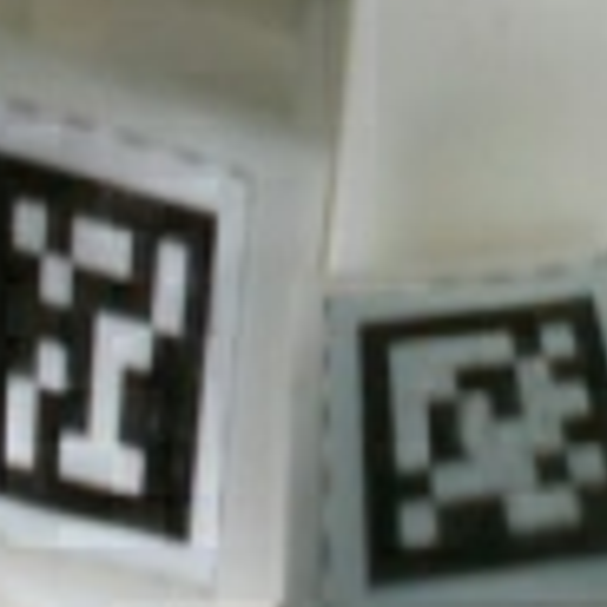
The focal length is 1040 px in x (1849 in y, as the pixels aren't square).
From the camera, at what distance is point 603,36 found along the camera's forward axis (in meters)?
0.10

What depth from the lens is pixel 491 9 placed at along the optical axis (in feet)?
0.34

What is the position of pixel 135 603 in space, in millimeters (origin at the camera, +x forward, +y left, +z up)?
(126, 19, -19)

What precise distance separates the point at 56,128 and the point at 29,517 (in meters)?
0.03

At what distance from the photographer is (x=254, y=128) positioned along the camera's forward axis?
11.3 cm

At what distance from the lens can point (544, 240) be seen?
0.361 ft

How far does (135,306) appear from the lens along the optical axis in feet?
0.39

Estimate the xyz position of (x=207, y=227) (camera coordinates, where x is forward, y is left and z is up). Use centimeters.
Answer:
(11.5, 1.0, 0.5)

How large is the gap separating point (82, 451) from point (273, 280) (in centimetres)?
2.4

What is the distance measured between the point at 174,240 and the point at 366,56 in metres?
0.02

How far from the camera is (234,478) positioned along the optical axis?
0.12m

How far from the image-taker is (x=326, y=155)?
0.11m

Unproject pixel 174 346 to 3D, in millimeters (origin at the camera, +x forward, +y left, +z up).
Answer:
(119, 14, -3)

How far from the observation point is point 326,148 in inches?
4.48

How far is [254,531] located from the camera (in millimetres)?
123
